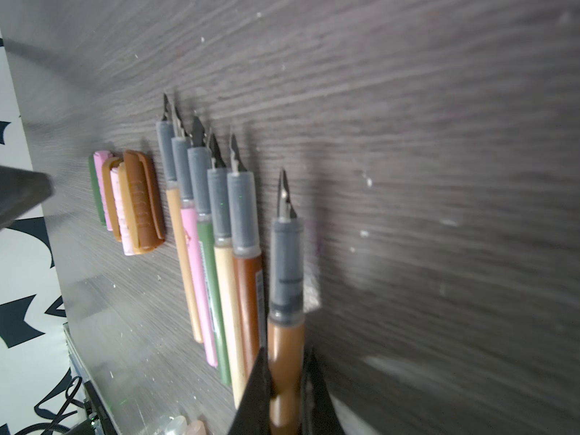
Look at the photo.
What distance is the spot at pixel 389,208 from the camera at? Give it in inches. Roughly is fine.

Somewhere near 3 inches.

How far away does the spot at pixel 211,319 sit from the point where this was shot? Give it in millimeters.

Maybe 116 millimeters.

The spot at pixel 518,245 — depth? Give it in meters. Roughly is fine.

Roughly 0.05 meters from the viewpoint.

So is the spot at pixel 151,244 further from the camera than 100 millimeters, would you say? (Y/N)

Y

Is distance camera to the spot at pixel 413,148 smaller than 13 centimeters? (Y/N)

Y

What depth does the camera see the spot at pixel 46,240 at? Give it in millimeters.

Maybe 554 millimeters.

